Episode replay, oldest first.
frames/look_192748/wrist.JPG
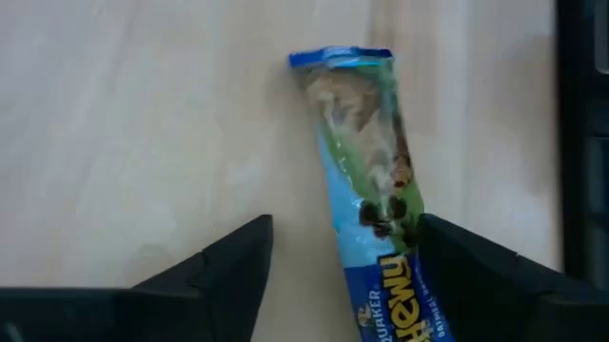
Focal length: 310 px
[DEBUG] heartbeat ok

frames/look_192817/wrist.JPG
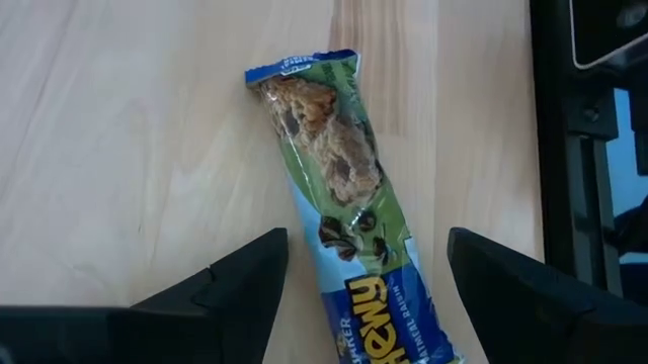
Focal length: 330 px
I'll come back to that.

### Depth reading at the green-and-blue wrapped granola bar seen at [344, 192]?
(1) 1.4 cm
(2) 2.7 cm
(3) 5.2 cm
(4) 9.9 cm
(4) 9.9 cm

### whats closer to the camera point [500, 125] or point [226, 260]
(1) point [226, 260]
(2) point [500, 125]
(1) point [226, 260]

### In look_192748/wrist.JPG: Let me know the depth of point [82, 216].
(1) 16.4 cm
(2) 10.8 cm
(2) 10.8 cm

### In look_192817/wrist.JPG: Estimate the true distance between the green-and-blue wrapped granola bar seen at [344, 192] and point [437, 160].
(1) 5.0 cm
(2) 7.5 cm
(1) 5.0 cm

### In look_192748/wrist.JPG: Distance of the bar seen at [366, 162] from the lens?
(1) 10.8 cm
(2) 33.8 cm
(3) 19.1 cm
(1) 10.8 cm

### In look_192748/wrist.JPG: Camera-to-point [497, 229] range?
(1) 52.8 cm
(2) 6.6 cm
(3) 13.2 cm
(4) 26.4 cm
(3) 13.2 cm

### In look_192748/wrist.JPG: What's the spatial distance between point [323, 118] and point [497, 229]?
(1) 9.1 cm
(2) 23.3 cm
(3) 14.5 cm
(1) 9.1 cm

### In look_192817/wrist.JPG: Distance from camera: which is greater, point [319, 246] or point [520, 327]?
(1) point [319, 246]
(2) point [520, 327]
(1) point [319, 246]

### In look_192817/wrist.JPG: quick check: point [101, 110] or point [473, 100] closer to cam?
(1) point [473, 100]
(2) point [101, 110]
(2) point [101, 110]

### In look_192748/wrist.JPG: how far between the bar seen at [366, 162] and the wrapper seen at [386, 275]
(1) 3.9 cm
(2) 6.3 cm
(1) 3.9 cm

